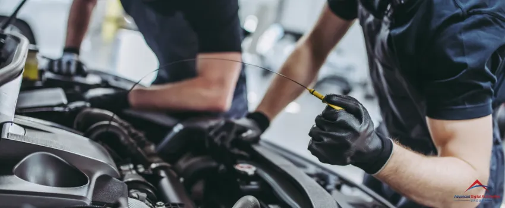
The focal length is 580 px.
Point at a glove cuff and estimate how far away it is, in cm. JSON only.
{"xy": [379, 157], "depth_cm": 112.8}
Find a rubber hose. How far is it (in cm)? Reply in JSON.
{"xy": [128, 128], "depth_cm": 141.1}
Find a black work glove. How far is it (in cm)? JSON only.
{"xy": [349, 136], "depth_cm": 105.3}
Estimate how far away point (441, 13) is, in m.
1.198
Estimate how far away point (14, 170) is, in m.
0.976
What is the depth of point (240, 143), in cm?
143.4
